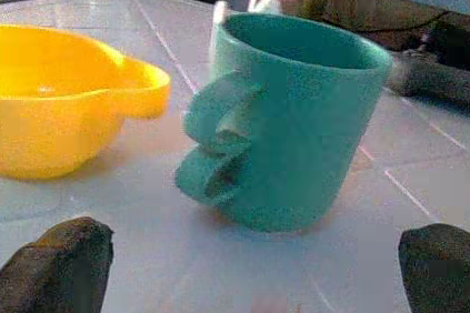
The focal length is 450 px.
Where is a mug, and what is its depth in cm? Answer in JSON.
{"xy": [278, 121], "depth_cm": 17.9}
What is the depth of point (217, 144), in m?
0.17
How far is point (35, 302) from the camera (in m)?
0.07
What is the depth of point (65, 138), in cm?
20.8
